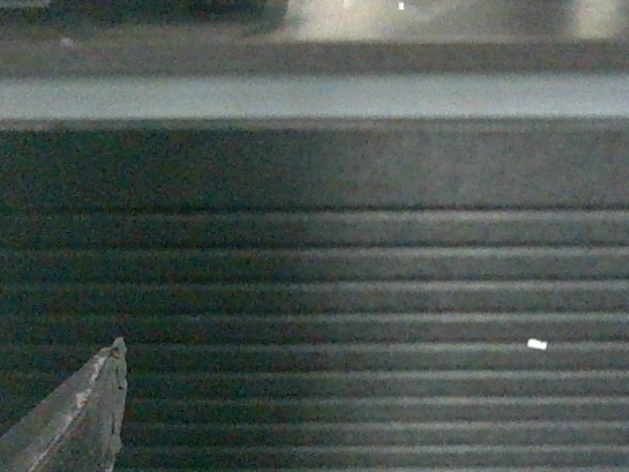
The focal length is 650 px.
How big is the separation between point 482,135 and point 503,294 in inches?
3.82

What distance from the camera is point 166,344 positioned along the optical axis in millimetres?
375

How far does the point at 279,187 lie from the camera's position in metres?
0.332

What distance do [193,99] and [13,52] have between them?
0.084 metres

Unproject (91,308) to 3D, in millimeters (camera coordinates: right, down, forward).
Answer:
(-123, 40, 363)

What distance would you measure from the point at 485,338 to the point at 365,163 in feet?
0.442

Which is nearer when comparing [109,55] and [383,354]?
[109,55]

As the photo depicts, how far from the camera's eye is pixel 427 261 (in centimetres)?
35.3

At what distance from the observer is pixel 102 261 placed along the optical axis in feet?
1.159

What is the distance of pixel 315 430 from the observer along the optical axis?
41.0 centimetres

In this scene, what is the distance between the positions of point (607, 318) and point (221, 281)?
9.03 inches

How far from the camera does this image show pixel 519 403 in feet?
1.278

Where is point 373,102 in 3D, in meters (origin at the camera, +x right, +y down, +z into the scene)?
(0.029, -0.065, 0.318)

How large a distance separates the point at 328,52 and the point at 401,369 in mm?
194

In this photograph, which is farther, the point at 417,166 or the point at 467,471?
the point at 467,471

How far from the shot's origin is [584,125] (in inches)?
12.69

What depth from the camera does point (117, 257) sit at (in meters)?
0.352

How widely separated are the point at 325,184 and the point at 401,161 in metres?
0.040

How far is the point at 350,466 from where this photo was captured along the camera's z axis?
0.420m

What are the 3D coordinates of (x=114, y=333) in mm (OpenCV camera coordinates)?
(-109, 53, 360)

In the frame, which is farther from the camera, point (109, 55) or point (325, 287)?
point (325, 287)
